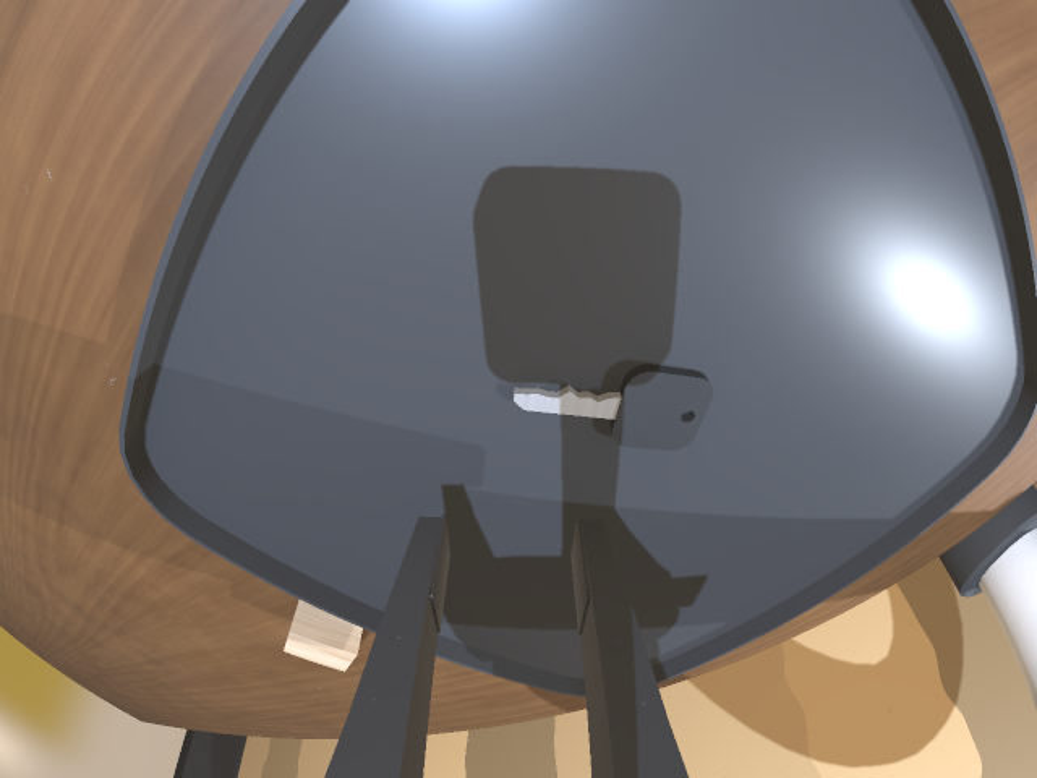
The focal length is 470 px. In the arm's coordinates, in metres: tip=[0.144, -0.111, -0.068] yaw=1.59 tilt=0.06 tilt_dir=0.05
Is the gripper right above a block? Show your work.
Block: pixel (323, 637)
Spot straight below the gripper: (511, 479)
Offset right in the image ~ -0.080 m
Offset up in the image ~ -0.086 m
Image right, in the arm's axes = (cos(yaw), sin(yaw)) = (cos(1.59), sin(1.59)) = (-0.019, 1.000)
Image up, in the arm's axes = (-sin(yaw), cos(yaw)) = (-1.000, -0.019)
Move = offset right * image right + offset up * image up = -0.080 * (-0.019, 1.000) + (-0.086) * (-1.000, -0.019) = (0.088, -0.078) m
New position = tip + move = (0.144, -0.111) + (0.088, -0.078) = (0.232, -0.189) m
Distance to move = sqrt(0.088**2 + (-0.078)**2) = 0.118 m
Lined up (within 0.02 m)? 0.118 >= 0.02, so no
